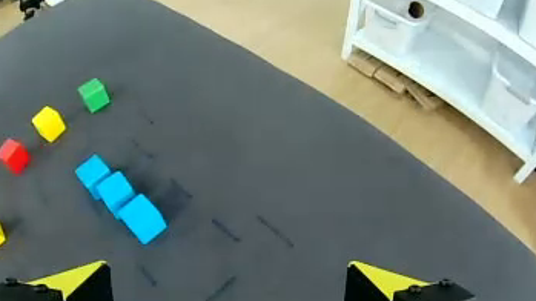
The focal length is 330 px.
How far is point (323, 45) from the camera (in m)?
1.662
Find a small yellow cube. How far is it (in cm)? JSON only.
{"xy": [48, 122], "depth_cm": 36.7}
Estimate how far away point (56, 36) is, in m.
0.550
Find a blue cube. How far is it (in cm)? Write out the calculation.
Location: (143, 218)
Opposite edges: (129, 203), (157, 236)
Size in pixels = sqrt((157 - 129)**2 + (236 - 203)**2) = 43 px
Physical size ~ 4.0 cm
Distance from the camera = focal length * physical size / size in pixels = 330 * 4.0 / 43 = 30.7 cm
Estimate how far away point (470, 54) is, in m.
1.339
